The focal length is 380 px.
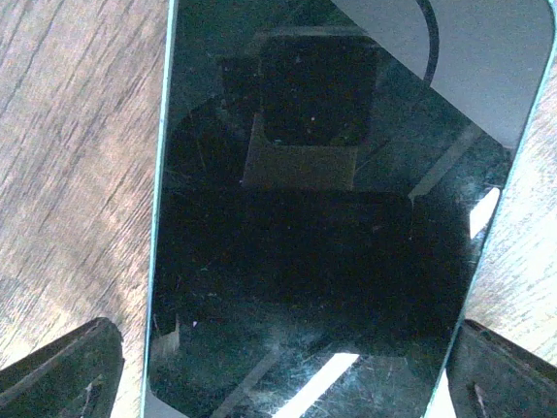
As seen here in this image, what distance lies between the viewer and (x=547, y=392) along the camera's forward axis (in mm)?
61

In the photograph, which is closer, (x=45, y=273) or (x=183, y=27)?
(x=183, y=27)

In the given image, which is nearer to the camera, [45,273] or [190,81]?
[190,81]

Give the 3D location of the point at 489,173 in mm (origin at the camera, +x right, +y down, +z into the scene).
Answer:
(44, -7, 78)

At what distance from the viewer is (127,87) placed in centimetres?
8.2

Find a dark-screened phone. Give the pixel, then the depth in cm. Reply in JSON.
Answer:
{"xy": [338, 216], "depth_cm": 8.2}

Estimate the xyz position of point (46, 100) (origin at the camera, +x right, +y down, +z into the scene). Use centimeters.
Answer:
(-5.2, -2.4, 8.4)

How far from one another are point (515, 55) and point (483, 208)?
0.099 ft

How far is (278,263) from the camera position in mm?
86

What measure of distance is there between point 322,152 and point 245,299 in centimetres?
3.9

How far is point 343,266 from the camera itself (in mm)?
85

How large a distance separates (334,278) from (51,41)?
0.264ft

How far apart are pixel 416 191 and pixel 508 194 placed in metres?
0.023

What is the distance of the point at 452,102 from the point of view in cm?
7.4

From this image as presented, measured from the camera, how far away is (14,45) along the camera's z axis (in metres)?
0.080

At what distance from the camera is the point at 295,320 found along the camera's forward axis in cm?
9.0

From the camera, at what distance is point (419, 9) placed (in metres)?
0.070
